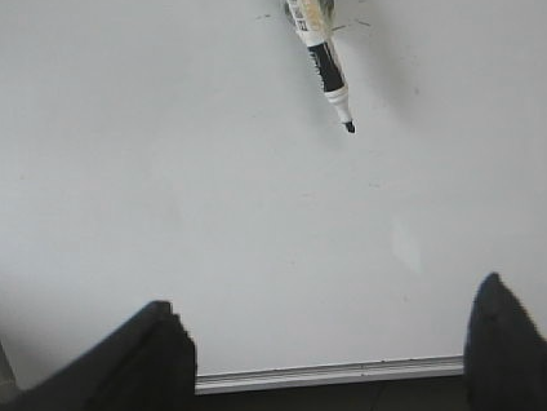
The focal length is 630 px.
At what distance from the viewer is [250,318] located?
1.601 ft

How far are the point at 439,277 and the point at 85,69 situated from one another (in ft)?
0.916

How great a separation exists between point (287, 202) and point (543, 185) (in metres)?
0.176

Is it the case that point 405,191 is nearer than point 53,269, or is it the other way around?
point 405,191

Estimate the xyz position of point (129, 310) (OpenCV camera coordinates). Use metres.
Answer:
(-0.108, 0.079, 0.490)

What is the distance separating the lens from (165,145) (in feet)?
1.382

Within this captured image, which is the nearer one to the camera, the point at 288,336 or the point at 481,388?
the point at 481,388

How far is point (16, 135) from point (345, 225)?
223 millimetres

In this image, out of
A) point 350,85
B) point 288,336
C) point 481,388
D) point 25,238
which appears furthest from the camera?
point 288,336

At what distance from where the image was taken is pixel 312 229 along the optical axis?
0.447 meters

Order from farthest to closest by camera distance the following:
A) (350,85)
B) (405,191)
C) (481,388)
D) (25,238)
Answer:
1. (25,238)
2. (405,191)
3. (350,85)
4. (481,388)

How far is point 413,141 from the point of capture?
41.0 cm

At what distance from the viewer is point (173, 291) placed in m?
0.479

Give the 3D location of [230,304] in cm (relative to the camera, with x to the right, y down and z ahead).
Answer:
(-3.2, 7.4, 48.2)

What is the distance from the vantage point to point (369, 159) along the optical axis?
1.371 feet

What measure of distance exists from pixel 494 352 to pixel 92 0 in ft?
1.125

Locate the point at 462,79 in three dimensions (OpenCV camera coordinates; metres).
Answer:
(0.118, -0.079, 0.388)

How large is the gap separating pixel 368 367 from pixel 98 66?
305mm

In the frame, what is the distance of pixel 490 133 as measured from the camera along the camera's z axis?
0.404 metres

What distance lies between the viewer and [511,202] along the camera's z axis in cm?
42.7

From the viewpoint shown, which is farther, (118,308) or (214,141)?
(118,308)

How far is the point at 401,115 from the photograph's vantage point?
1.318ft

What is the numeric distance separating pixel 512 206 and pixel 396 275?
3.83 inches
